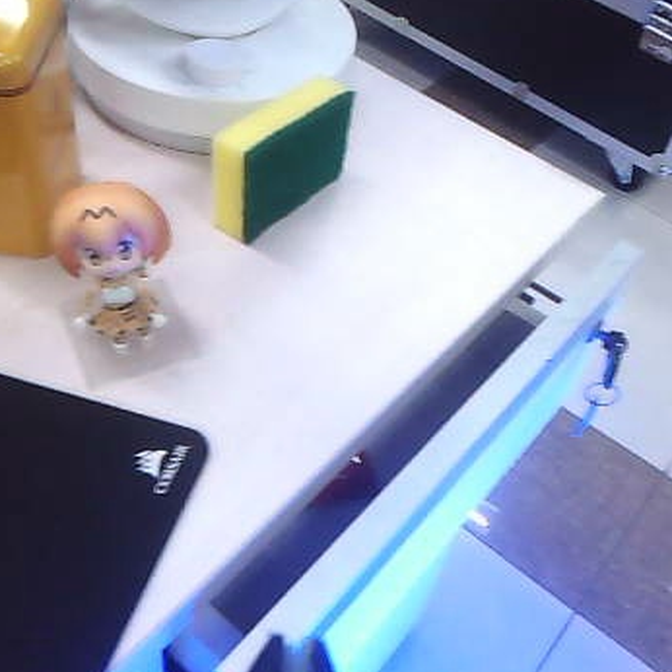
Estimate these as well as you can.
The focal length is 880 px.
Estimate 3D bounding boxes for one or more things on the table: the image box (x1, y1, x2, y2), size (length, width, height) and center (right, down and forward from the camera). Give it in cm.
anime figurine: [50, 183, 171, 352], [5.0, 3.8, 9.9], [-11.3, -2.6, 45.4] cm

